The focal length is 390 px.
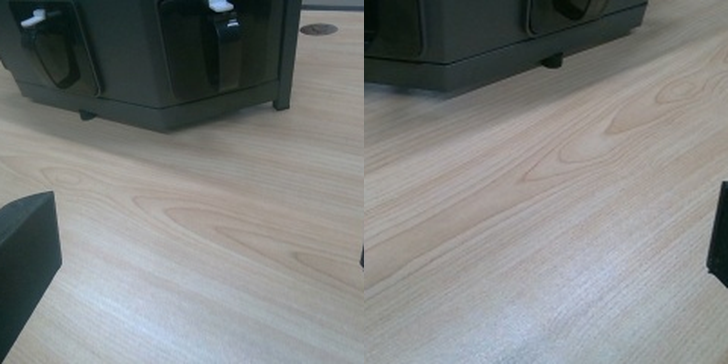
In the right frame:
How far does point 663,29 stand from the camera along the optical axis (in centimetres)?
36.9

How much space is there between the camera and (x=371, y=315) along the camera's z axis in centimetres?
14.6

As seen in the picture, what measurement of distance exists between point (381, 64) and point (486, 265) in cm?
14.4

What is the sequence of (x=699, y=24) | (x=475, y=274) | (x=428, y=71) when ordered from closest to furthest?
1. (x=475, y=274)
2. (x=428, y=71)
3. (x=699, y=24)

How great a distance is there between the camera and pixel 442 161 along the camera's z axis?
0.215 meters

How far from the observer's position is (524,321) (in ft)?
0.506

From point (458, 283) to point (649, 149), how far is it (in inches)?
5.49

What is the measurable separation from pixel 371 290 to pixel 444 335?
3.6 cm

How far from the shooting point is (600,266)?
17.7 centimetres

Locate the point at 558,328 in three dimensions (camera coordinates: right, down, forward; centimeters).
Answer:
(0.4, 5.7, 15.5)

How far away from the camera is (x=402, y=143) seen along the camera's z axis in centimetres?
22.2

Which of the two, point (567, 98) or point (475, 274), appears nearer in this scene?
point (475, 274)

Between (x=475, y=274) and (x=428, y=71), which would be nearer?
(x=475, y=274)

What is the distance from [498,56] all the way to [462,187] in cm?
10.1

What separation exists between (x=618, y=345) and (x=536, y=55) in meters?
0.204

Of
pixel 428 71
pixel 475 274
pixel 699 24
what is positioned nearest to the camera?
pixel 475 274

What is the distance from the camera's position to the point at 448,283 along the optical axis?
0.161 m

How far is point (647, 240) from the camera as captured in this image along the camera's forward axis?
0.192m

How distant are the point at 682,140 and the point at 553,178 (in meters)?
0.090

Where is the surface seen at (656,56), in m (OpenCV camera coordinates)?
(0.087, -0.101, 0.329)

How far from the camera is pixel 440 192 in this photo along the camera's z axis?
0.648 feet

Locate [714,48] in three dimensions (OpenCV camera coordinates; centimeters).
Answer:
(14.0, -11.3, 35.0)

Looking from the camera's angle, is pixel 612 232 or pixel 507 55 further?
pixel 507 55
